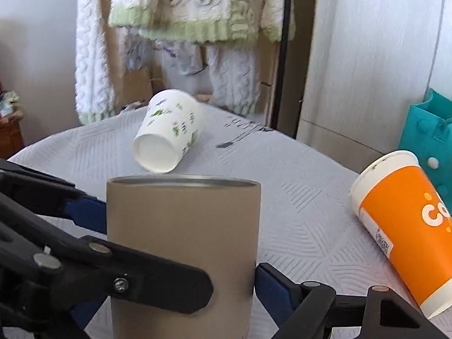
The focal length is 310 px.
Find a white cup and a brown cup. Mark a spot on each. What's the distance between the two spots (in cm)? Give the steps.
White cup: at (172, 124), depth ≈ 32.2 cm
Brown cup: at (203, 223), depth ≈ 11.3 cm
Offset in the image plane ≈ 8.8 cm
Depth offset = 32.2 − 11.3 = 20.9 cm
Straight-line distance = √(offset in the image plane² + depth offset²) = √(8.8² + 20.9²) = 22.7 cm
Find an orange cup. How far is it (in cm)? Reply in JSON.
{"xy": [394, 200], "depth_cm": 21.7}
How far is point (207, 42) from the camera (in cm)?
67.1
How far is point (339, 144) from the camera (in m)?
0.85
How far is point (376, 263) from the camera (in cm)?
24.0
